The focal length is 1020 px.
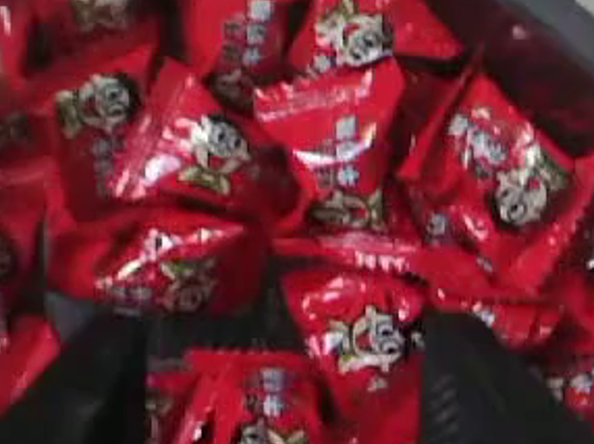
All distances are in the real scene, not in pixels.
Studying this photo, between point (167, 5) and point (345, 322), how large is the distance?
69mm

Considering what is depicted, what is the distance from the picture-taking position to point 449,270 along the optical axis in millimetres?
189

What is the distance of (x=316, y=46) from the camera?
193mm

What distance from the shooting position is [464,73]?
0.190m

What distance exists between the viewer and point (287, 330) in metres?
0.201

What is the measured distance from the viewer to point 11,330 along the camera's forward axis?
0.196m

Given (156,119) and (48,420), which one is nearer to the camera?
(48,420)

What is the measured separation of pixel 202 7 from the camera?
193 millimetres

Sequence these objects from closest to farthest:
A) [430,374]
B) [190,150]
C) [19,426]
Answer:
[19,426] < [430,374] < [190,150]

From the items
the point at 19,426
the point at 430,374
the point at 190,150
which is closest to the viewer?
the point at 19,426

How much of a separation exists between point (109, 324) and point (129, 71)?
90mm

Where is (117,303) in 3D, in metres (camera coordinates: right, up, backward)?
(-0.033, -0.015, -0.192)

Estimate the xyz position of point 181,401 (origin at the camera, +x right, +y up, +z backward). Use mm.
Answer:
(-21, -33, -192)

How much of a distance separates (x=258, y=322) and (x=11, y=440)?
0.116 meters

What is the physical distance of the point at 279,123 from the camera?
19.2 cm

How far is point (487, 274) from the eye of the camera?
0.621 feet

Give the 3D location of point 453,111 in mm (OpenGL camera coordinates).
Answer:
(29, 21, -189)

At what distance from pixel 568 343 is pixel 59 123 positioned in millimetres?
103

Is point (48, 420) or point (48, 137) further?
point (48, 137)

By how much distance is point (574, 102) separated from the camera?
0.191 m

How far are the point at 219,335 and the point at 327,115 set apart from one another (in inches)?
1.89

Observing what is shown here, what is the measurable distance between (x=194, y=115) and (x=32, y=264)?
0.140 feet

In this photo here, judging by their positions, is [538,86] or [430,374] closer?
[430,374]
